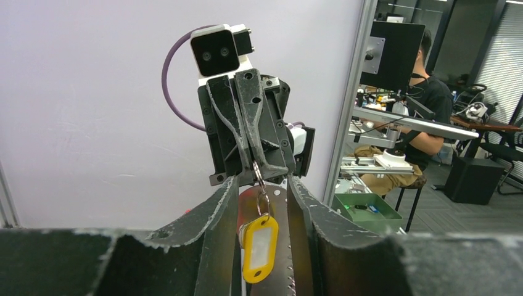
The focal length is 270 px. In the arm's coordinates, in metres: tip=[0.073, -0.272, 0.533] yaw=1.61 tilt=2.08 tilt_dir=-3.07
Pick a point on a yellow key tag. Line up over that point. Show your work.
Yellow key tag: at (260, 232)
Going straight down, the gripper lands at: (259, 221)
Error right in the image ≈ 0.001 m
Error up in the image ≈ -0.001 m
Image right, in the arm's axes = (cos(yaw), sin(yaw)) = (cos(1.61), sin(1.61)) = (-0.039, 0.999)
Image up, in the arm's axes = (-sin(yaw), cos(yaw)) = (-0.999, -0.039)
Move = error right × image right + error up × image up = 0.001 × (-0.039, 0.999) + (-0.001) × (-0.999, -0.039) = (0.001, 0.001) m
Target = tip + move = (0.073, -0.272) + (0.001, 0.001) = (0.074, -0.271) m
Length of the move = √(0.001² + 0.001²) = 0.001 m
Already lined up (within 0.02 m)? 0.001 < 0.02, so yes
